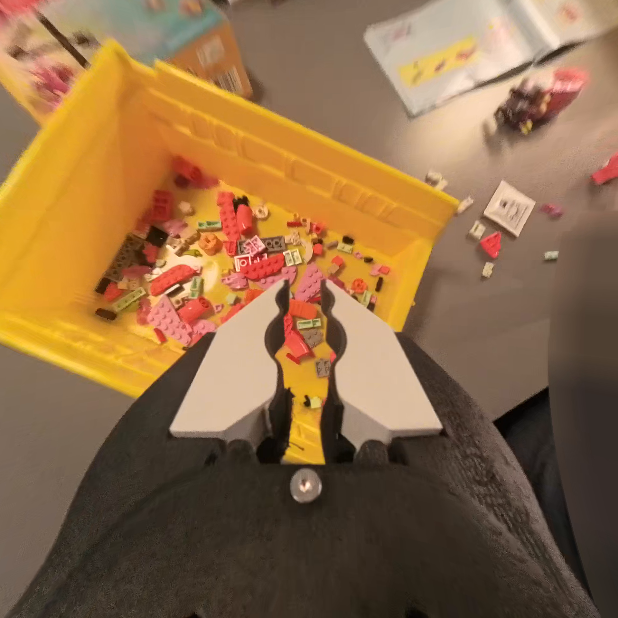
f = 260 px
Question: Out of the spot at (272, 181) and the spot at (533, 465), which is closer in?
Answer: The spot at (272, 181).

Question: How far would I have to move to get from the spot at (533, 465) to the spot at (214, 450) in a straight line?
Answer: 423 millimetres.

Question: Does the spot at (405, 70) appear closer to the camera than the spot at (316, 265) in this picture?
Answer: No.

Question: Which of the two, the spot at (283, 397) or the spot at (209, 428), is further from the camera?
Answer: The spot at (283, 397).

Question: How distant is the spot at (405, 70) from the spot at (272, 181)?
Answer: 246 millimetres.

